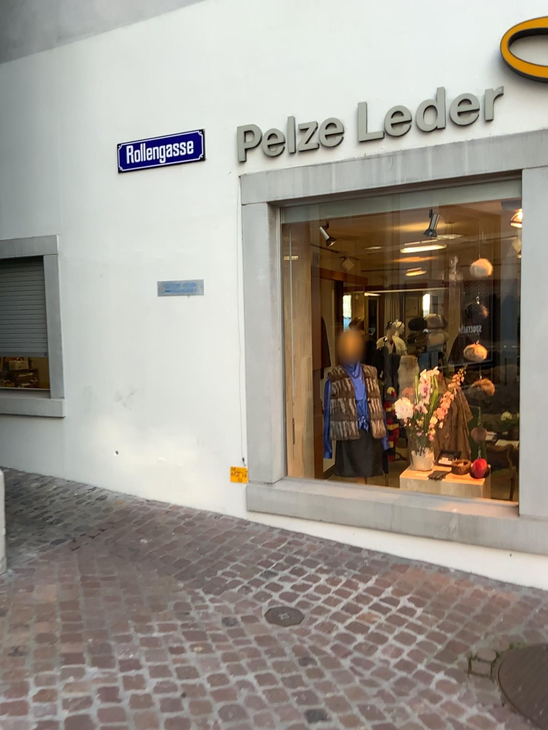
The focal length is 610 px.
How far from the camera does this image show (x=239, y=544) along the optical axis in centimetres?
381

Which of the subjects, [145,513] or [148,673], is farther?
[145,513]

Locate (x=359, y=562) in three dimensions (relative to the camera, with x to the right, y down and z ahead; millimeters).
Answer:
(504, 1187, 3621)

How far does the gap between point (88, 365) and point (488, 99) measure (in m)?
3.33

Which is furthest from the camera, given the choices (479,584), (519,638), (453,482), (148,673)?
(453,482)

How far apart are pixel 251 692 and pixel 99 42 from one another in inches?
173

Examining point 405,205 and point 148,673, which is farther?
point 405,205

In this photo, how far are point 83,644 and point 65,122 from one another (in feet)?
12.4

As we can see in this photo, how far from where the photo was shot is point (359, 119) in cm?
364

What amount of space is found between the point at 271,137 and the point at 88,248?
1.70 meters

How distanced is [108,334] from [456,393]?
2636 millimetres

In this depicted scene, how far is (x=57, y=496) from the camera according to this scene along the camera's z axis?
14.9 ft

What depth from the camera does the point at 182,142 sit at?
166 inches

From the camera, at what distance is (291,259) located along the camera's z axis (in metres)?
4.41

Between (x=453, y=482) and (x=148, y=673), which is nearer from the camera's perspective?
(x=148, y=673)

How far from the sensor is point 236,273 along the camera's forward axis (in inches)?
162

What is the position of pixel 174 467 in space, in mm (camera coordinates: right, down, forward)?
(-745, 774, 4480)

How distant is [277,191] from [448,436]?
2.13 metres

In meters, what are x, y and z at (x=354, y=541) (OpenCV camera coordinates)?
(0.50, 1.13, 3.84)

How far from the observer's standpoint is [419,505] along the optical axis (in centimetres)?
366

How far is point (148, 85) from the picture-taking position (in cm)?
432

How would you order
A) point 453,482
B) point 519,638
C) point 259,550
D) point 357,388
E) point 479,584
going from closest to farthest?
point 519,638 < point 479,584 < point 259,550 < point 453,482 < point 357,388

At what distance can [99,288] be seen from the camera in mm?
4652
